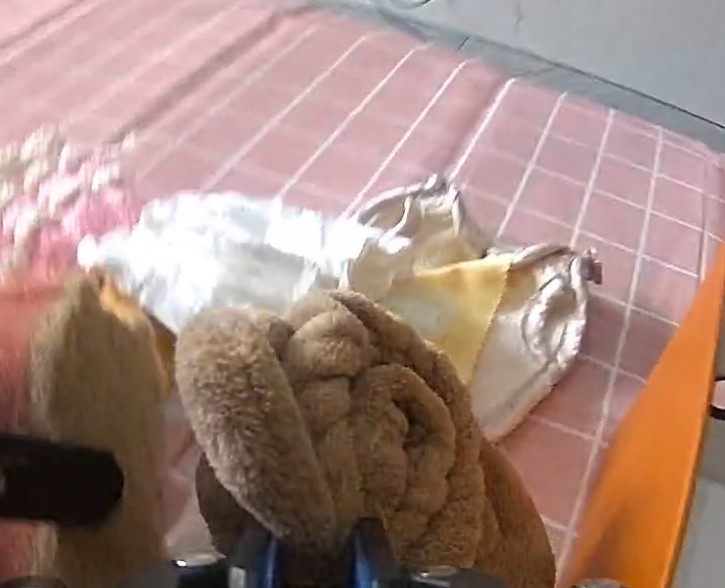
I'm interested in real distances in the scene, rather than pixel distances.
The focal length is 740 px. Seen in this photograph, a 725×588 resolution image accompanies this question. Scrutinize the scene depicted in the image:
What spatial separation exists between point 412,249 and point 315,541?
0.28 meters

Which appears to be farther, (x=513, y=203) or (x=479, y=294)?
(x=513, y=203)

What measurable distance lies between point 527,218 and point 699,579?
0.805 ft

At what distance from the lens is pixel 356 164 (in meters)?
0.48

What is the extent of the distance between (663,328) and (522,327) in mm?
95

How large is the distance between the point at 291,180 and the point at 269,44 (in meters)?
0.19

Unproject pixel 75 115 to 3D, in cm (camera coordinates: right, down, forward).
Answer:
(-20.1, -13.0, 49.5)

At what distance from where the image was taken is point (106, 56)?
55.8cm

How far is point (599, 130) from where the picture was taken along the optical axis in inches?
21.67

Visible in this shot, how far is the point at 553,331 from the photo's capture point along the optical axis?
38.1cm

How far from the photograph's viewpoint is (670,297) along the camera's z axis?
0.42 meters

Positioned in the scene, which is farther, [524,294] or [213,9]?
[213,9]

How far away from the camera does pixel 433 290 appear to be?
1.236ft

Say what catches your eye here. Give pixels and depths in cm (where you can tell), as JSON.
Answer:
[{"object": "cream cloth pouch", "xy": [532, 324], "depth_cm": 37.6}, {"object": "rolled tan towel", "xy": [362, 424]}]

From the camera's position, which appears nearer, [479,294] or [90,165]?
[479,294]

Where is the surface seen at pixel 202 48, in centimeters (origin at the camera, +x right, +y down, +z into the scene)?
(-12.6, -20.1, 57.6)

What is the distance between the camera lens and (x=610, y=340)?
1.291 ft

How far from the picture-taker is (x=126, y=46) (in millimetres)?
571
